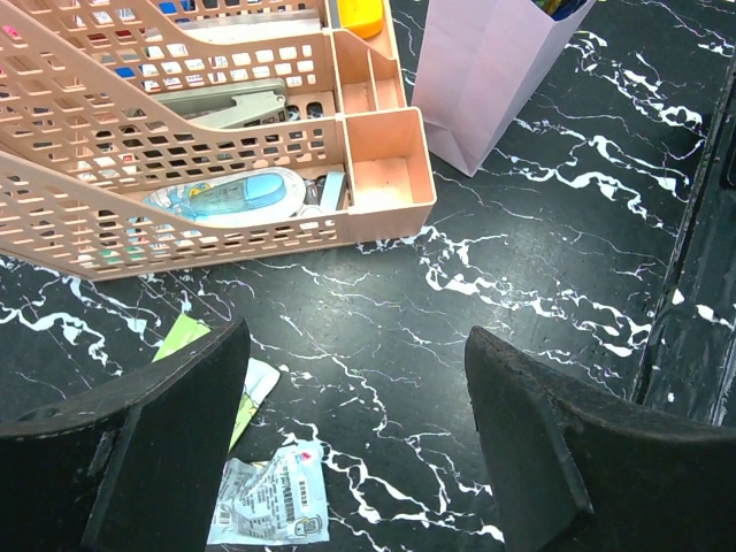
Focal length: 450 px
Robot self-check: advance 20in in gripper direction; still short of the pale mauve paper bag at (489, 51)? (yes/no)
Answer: no
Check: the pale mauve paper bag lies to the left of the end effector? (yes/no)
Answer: no
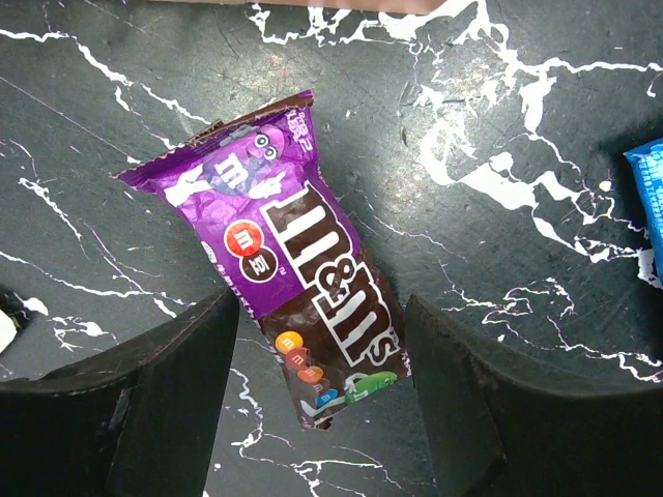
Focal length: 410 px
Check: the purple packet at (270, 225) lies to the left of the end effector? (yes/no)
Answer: yes
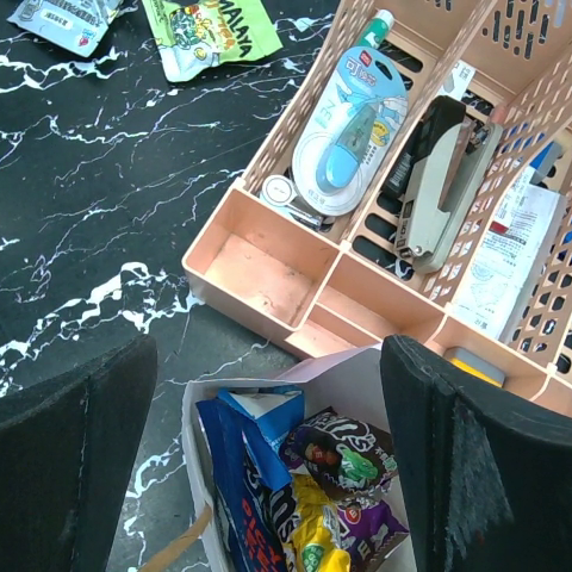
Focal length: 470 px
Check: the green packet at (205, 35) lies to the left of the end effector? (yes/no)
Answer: yes
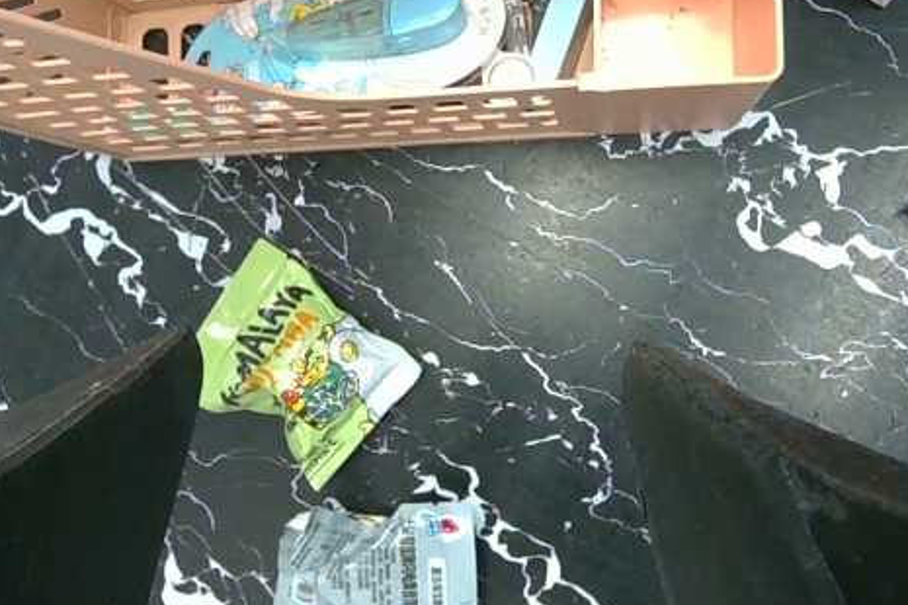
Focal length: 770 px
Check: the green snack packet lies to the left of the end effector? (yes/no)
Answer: yes
